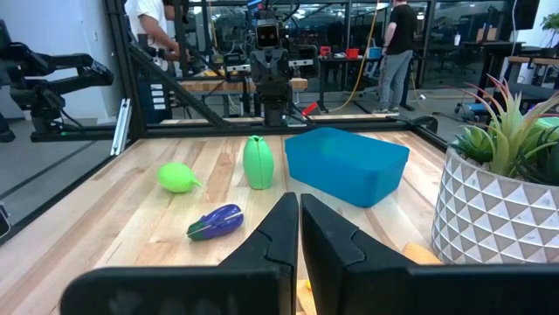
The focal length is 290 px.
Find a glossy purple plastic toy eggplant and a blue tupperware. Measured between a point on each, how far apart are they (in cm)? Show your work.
Glossy purple plastic toy eggplant: pixel (216, 224), depth ≈ 36.1 cm
Blue tupperware: pixel (350, 164), depth ≈ 42.0 cm
Difference in the image plane ≈ 20.0 cm
Depth difference = 42.0 − 36.1 = 5.9 cm
Total distance = √(difference in the image plane² + depth difference²) = √(20.0² + 5.9²) = 20.9 cm
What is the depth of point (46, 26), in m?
3.27
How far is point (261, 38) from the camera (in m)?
0.56
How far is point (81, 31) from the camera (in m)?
3.39
